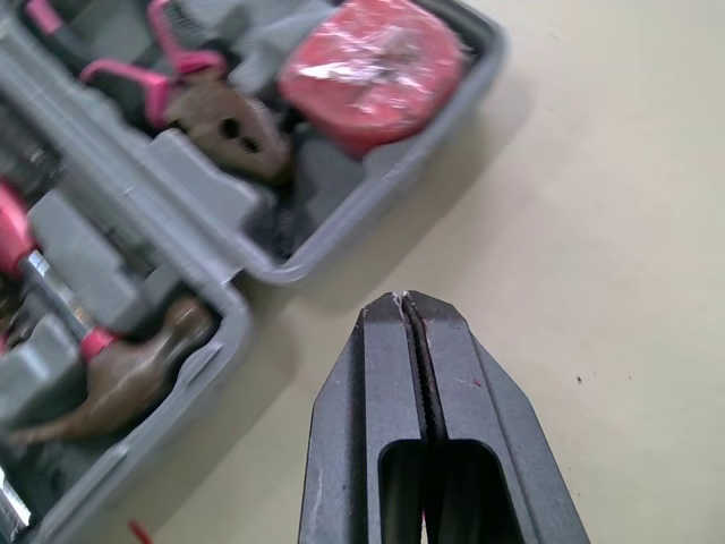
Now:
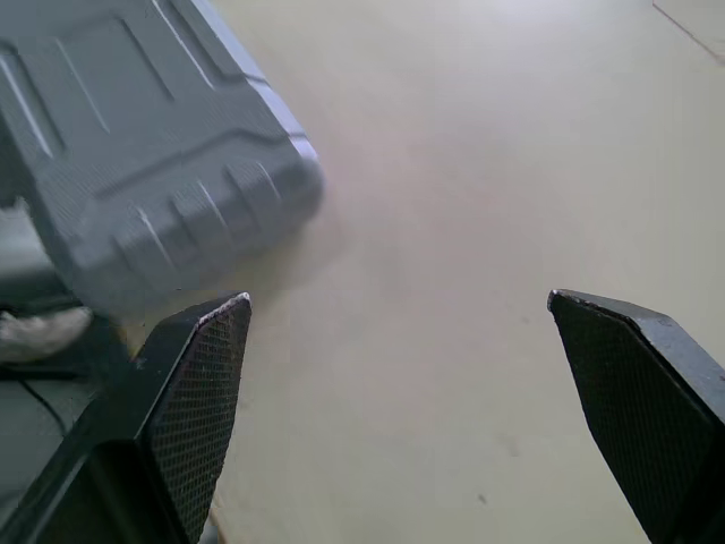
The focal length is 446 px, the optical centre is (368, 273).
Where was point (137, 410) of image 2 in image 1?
on the gripper
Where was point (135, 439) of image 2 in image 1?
on the gripper
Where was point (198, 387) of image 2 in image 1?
on the gripper
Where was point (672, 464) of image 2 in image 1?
on the gripper
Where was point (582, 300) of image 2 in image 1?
on the gripper
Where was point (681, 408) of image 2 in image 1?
on the gripper
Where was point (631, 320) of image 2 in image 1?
on the gripper
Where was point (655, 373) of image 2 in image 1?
on the gripper
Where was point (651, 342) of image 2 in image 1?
on the gripper
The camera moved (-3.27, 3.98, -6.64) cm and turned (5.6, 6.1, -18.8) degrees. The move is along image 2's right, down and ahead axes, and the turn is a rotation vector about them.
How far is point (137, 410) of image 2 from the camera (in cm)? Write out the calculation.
Same point in image 1: it moves with the camera, so can't triangulate
Estimated depth: about 5.8 cm
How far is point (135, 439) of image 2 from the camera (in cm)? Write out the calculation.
Same point in image 1: it moves with the camera, so can't triangulate
Estimated depth: about 5.4 cm
